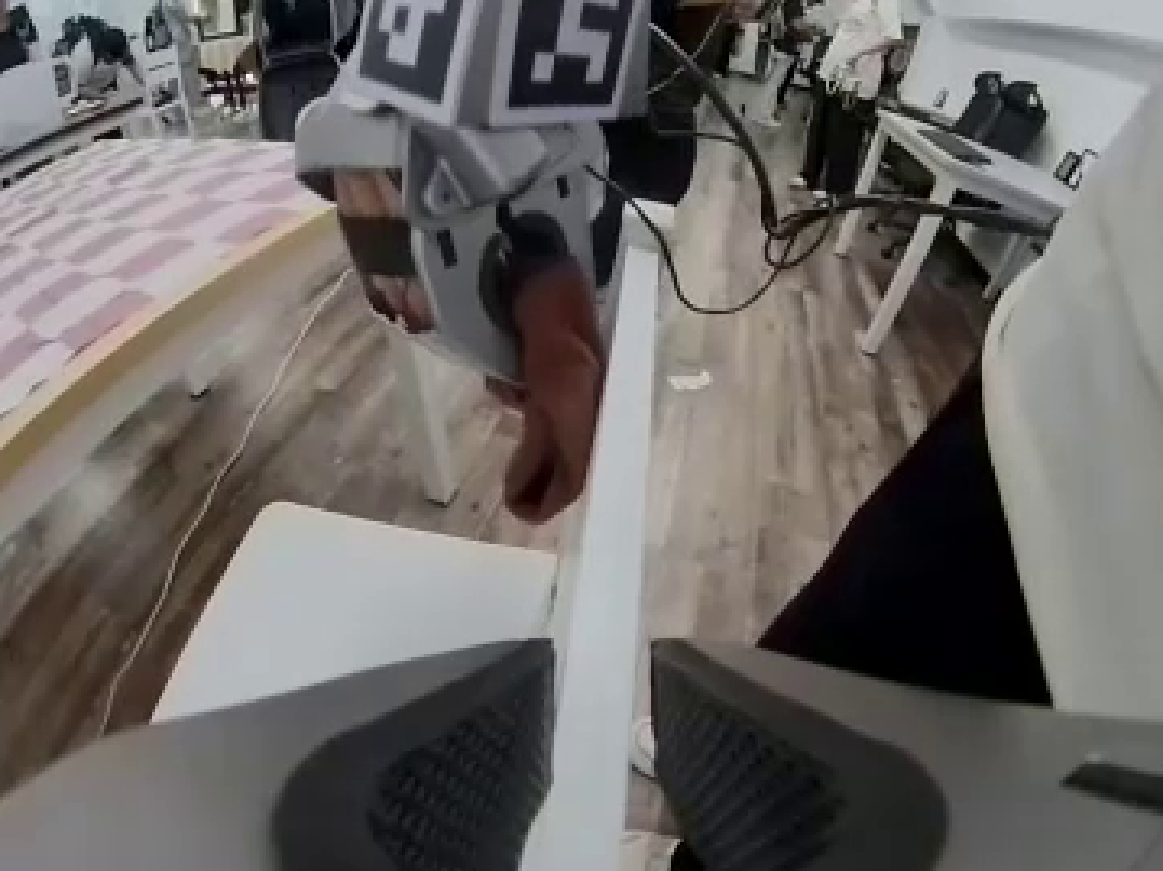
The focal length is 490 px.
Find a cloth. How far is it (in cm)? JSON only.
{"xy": [558, 380], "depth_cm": 20.7}
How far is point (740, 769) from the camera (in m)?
0.07
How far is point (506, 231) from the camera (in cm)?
19.6
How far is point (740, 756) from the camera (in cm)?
7.5
